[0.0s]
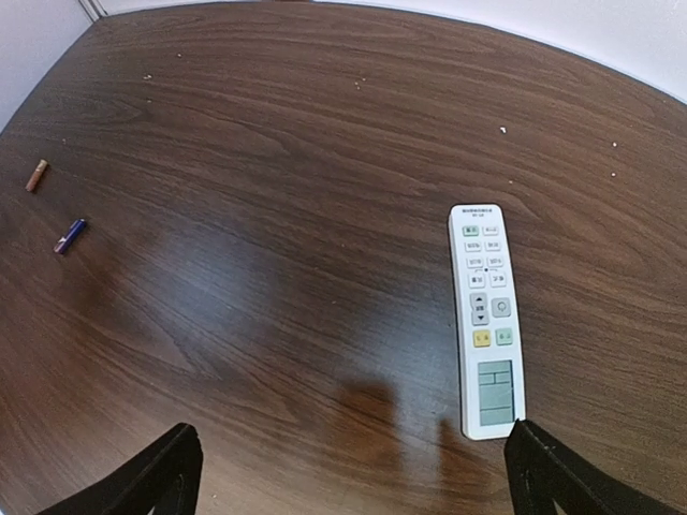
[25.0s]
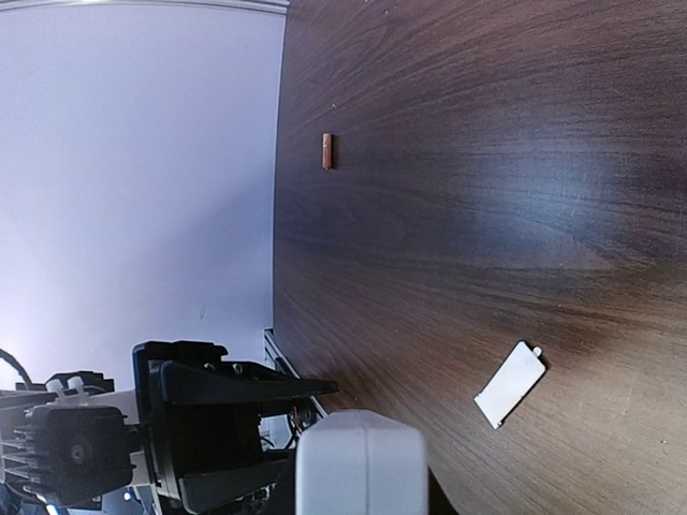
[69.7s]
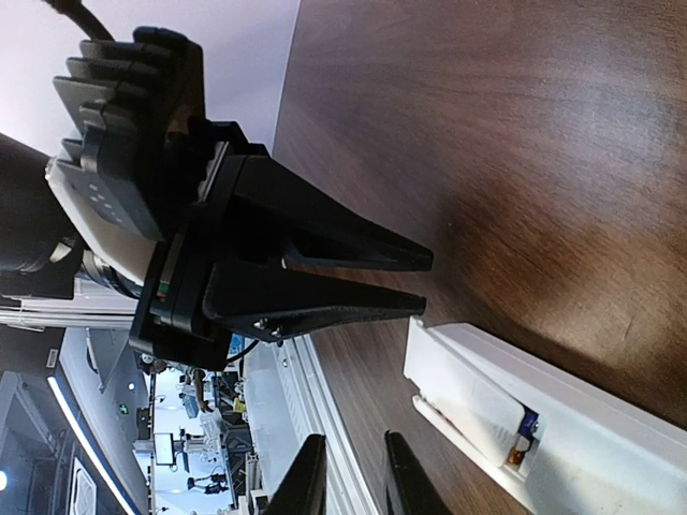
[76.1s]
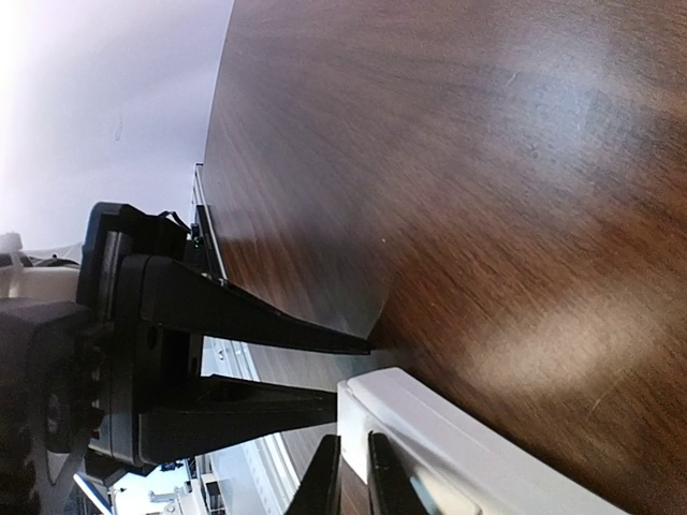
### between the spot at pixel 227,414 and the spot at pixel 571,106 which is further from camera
the spot at pixel 227,414

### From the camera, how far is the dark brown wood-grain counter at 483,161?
8.9 centimetres

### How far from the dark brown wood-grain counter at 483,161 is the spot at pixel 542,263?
3.1 centimetres

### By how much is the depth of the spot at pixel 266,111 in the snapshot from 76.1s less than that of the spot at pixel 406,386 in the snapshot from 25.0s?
6.4 centimetres

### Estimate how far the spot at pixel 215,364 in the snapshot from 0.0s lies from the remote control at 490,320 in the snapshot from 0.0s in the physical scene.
18.2 centimetres

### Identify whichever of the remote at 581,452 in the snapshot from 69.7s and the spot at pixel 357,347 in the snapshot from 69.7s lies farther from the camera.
the spot at pixel 357,347 in the snapshot from 69.7s

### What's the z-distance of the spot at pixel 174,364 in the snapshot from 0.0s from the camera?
23.5 centimetres

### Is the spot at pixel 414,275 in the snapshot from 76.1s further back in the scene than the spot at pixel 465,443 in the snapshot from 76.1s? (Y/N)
Y

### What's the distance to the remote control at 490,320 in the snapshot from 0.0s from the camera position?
20.3 centimetres

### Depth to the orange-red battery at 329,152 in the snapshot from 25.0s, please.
43.2 centimetres

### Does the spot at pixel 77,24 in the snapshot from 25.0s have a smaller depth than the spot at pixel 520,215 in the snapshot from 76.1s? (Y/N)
N

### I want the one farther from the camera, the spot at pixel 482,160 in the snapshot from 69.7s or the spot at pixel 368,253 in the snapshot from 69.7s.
the spot at pixel 368,253 in the snapshot from 69.7s

